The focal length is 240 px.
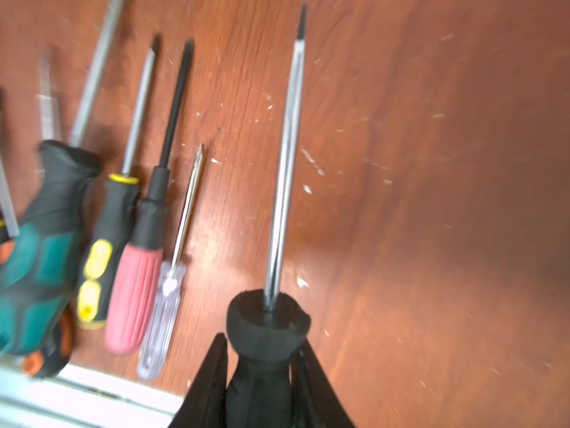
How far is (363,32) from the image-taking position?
131mm

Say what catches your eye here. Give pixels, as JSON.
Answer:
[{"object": "screwdriver", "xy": [283, 186]}]

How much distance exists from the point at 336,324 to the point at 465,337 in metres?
0.084

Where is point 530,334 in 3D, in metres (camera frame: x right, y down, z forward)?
(0.156, 0.072, 0.174)

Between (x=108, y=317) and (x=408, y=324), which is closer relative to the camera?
(x=108, y=317)

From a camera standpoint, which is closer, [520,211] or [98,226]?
[98,226]

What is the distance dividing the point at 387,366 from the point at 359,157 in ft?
0.437

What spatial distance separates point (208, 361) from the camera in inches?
2.54

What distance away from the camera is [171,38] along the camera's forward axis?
124 millimetres

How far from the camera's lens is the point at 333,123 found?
0.457 ft

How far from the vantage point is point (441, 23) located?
133 mm

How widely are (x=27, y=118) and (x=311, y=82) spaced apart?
0.169 m

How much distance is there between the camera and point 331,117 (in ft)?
0.454

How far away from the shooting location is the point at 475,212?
155 millimetres

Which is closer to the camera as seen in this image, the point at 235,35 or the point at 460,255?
the point at 235,35

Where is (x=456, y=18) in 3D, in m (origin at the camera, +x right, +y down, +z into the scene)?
(0.089, -0.095, 0.133)

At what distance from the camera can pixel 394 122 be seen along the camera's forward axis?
142 mm

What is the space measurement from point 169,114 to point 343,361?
0.183 metres
